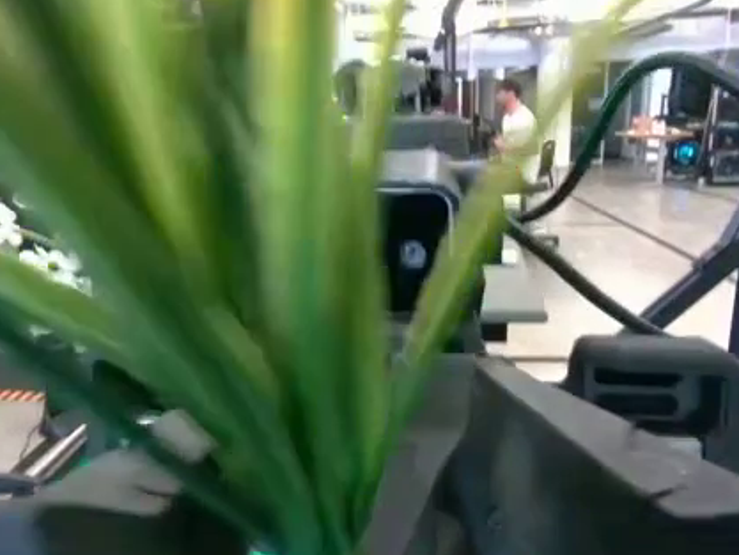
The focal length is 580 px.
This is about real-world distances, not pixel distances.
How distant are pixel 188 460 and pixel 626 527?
0.049 metres

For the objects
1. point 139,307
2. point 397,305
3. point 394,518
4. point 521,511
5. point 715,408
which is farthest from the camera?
point 397,305

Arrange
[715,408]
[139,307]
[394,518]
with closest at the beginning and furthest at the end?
[139,307] < [394,518] < [715,408]

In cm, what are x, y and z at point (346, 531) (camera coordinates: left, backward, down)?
(0.3, -8.0, 3.6)

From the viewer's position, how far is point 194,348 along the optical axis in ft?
0.206

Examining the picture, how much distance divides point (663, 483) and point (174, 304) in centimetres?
5.6

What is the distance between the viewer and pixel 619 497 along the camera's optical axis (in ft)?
0.211

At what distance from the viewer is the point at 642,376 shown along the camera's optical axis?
0.551 feet

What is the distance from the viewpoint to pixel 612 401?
0.563ft

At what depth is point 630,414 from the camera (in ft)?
0.564

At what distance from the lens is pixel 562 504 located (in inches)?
2.99

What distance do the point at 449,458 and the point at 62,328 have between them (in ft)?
0.312

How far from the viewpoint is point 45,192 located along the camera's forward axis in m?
0.052

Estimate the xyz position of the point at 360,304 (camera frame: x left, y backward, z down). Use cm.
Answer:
(0.1, -7.0, 0.3)

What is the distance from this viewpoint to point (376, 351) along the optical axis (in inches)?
2.96

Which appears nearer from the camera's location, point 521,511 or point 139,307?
point 139,307

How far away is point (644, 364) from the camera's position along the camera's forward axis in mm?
158

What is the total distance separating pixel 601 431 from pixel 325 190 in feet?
0.154

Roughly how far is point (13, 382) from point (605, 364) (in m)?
3.154

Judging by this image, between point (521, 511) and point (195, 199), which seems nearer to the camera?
point (195, 199)

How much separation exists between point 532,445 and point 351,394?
1.12 inches

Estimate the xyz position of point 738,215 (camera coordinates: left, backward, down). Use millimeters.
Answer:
(-356, -585, -60)
